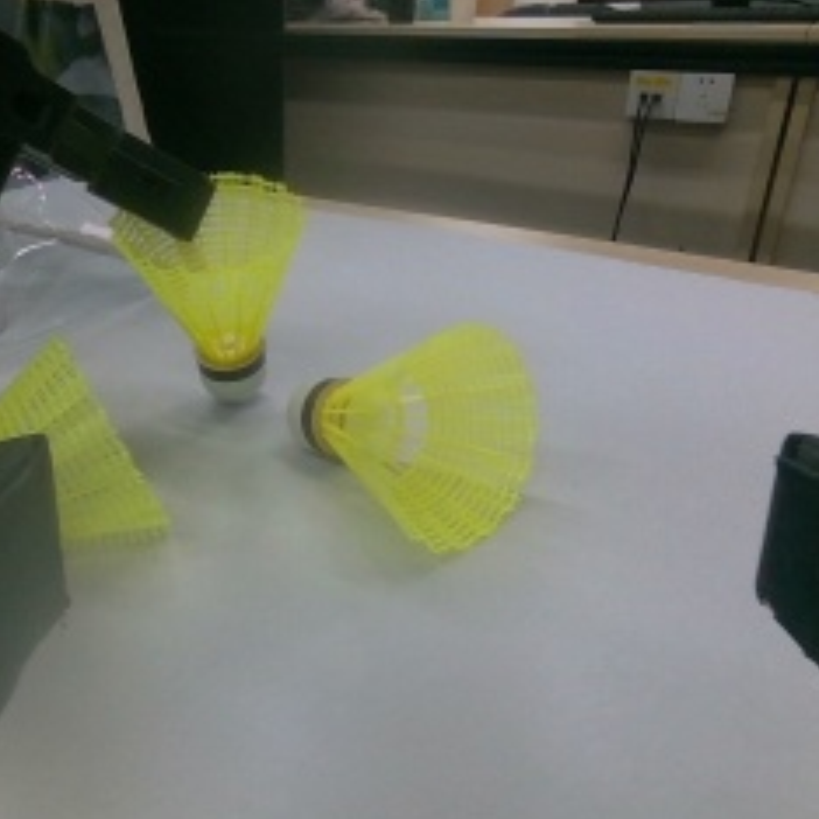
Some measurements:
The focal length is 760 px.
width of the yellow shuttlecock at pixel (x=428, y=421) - 5.9 centimetres
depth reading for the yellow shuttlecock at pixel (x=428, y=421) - 24.9 centimetres
